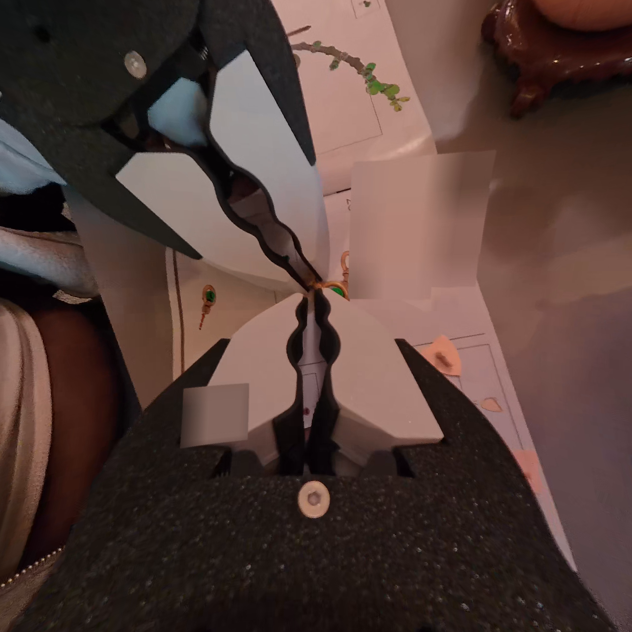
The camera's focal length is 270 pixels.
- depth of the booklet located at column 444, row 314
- Somewhere near 135 millimeters.
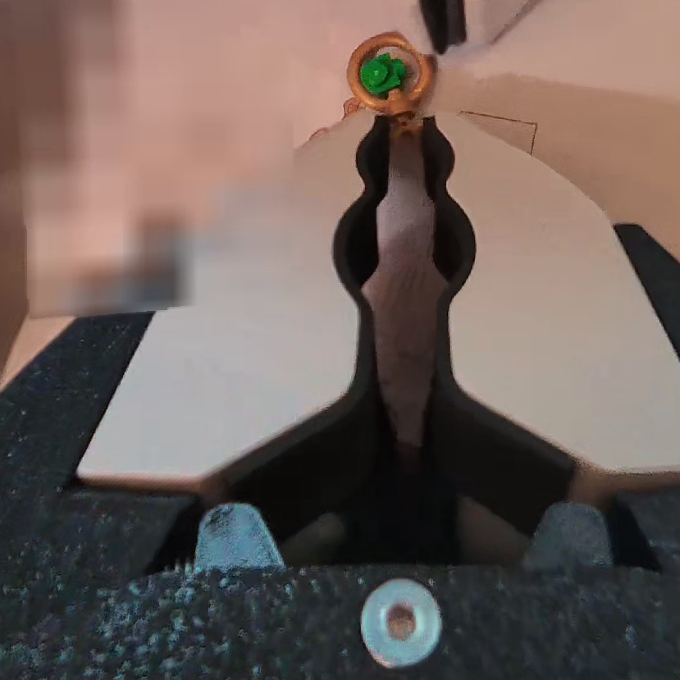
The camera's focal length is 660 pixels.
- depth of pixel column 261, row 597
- Somewhere near 59 millimeters.
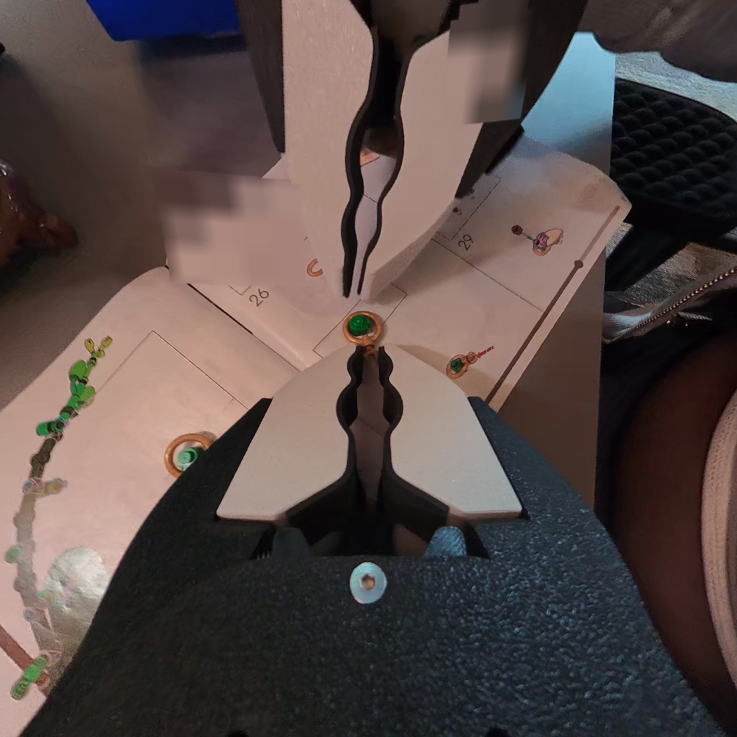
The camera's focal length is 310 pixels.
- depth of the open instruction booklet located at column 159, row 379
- Somewhere near 143 millimeters.
